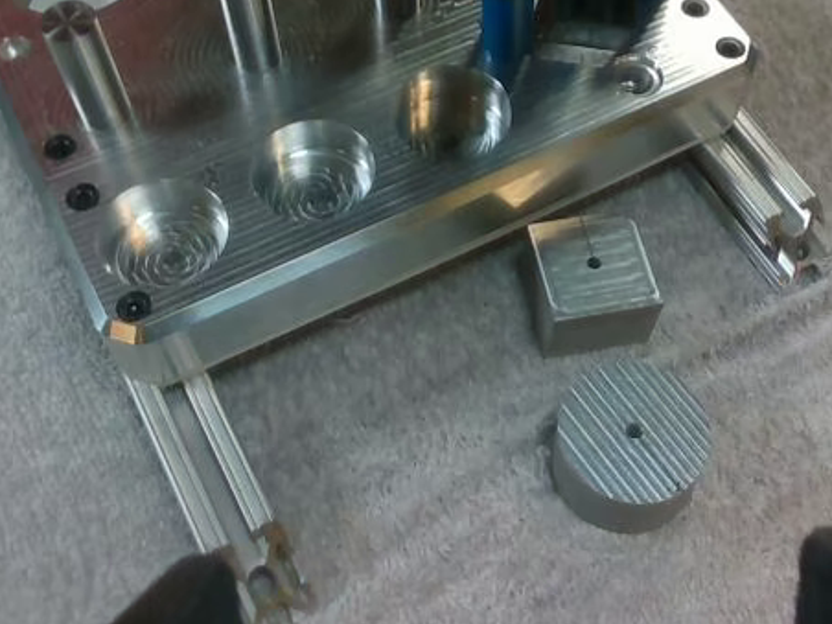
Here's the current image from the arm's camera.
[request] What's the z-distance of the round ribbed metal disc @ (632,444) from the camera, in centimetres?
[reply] 35.5 cm
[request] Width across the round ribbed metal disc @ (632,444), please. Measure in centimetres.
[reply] 4.7 cm
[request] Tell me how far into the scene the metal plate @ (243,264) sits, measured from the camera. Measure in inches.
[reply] 13.9 in
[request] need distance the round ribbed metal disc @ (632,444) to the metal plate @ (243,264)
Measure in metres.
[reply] 0.135 m
